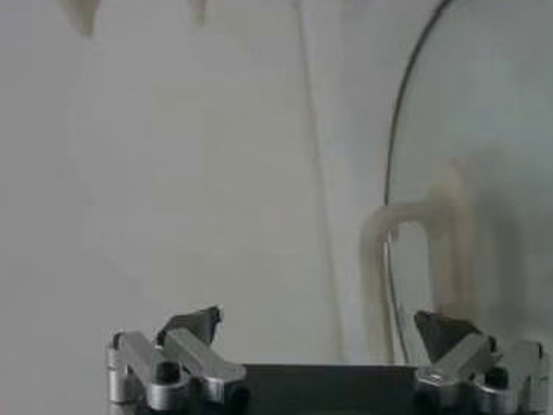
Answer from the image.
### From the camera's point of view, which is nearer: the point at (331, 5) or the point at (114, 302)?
point at (331, 5)

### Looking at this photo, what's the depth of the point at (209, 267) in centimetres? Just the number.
53.2

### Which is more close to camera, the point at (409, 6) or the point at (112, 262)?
point at (409, 6)

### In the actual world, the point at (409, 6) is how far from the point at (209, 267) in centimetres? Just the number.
33.8

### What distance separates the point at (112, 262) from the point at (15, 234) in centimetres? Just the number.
10.1

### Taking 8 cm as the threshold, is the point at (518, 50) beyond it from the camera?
yes

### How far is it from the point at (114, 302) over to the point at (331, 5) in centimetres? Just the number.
36.0

